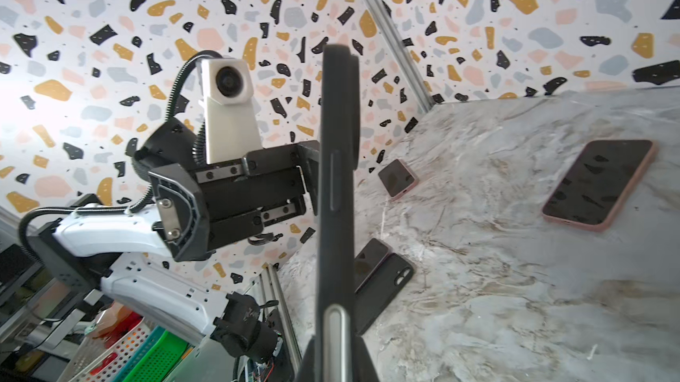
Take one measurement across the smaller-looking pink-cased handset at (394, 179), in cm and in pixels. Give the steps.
Physical size ≈ 7.7 cm
Opposite edges: (384, 187), (409, 169)
Size in pixels = √((409 - 384)² + (187 - 169)²) = 31 px
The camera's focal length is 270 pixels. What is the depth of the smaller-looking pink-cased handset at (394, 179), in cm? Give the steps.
Depth = focal length · physical size / size in pixels = 270 · 7.7 / 31 = 67.1 cm
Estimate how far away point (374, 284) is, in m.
0.505
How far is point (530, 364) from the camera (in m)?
0.290
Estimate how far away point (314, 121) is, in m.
0.810
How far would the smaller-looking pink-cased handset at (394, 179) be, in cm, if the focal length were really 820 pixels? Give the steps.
Depth = focal length · physical size / size in pixels = 820 · 7.7 / 31 = 203.7 cm
